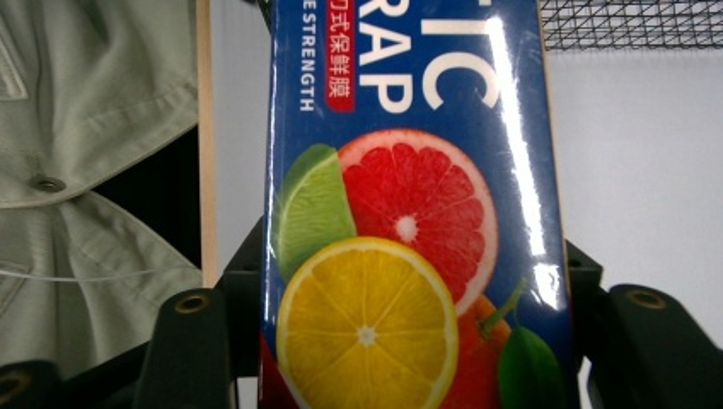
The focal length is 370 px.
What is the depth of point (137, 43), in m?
0.307
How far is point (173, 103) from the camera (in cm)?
30.0
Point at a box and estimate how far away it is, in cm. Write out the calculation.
Pixel: (415, 309)
Endpoints: (266, 203), (556, 203)
Size in pixels = 556 - 266 = 290 px
Actual size ~ 4.6 cm
Distance from the camera = focal length * actual size / size in pixels = 370 * 4.6 / 290 = 5.9 cm
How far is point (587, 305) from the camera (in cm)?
7.1
